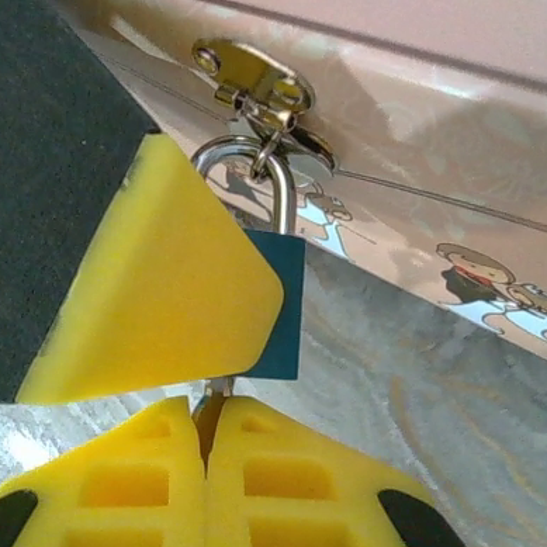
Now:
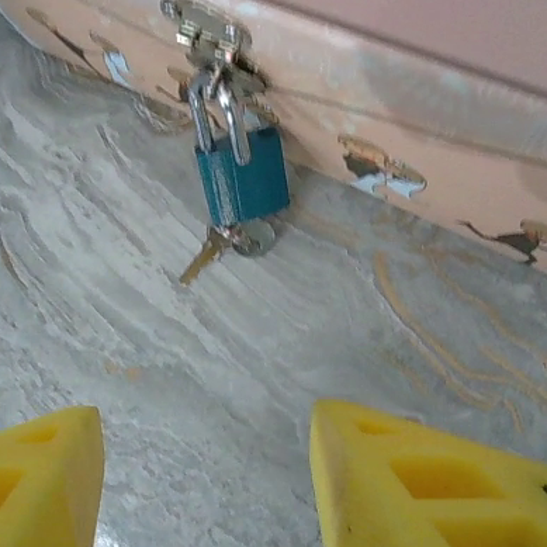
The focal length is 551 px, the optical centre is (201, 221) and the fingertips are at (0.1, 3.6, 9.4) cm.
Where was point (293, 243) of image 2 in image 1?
[309, 356]
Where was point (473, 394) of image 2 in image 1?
[480, 543]
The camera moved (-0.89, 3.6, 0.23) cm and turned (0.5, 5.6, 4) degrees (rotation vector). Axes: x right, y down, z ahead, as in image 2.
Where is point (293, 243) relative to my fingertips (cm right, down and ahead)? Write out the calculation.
Same point in image 1: (309, 356)
Lens distortion: small
Without the rotation = (309, 356) rotated by (-0.5, -5.6, -4) degrees = (263, 353)
Parallax in y = 353 - 243 = 110 px
Pixels from centre = 353 - 221 = 132 px
Depth = (focal length * move down - pixels from centre * move ahead) / parallax = (551 * 3.6 - 132 * 0.23) / 110 = (1983.6 - 30.36) / 110 = 1953.24 / 110 = 17.8 cm
Right of the camera = (x - centre x) * depth / focal length = (293 - 201) * 17.8 / 551 = 3.0 cm
Down from the camera = (y - centre y) * depth / focal length = (243 - 221) * 17.8 / 551 = 0.7 cm
Offset = (right, down, depth) - fingertips = (3.0, 0.7, 17.8) - (0.1, 3.6, 9.4) = (2.9, -2.9, 8.4) cm
Between the fingers? no
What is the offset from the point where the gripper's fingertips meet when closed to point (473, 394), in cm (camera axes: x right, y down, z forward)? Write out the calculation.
Same point in image 1: (480, 543)
Lens distortion: small
Without the rotation = (480, 543) rotated by (-0.5, -5.6, -4) degrees = (437, 517)
Parallax in y = 517 - 394 = 123 px
Pixels from centre = 517 - 221 = 296 px
Depth = (focal length * move down - pixels from centre * move ahead) / parallax = (551 * 3.6 - 296 * 0.23) / 123 = (1983.6 - 68.08) / 123 = 1915.52 / 123 = 15.6 cm
Right of the camera = (x - centre x) * depth / focal length = (473 - 201) * 15.6 / 551 = 7.7 cm
Down from the camera = (y - centre y) * depth / focal length = (394 - 221) * 15.6 / 551 = 4.9 cm
Offset = (right, down, depth) - fingertips = (7.7, 4.9, 15.6) - (0.1, 3.6, 9.4) = (7.6, 1.3, 6.2) cm
Between the fingers? no
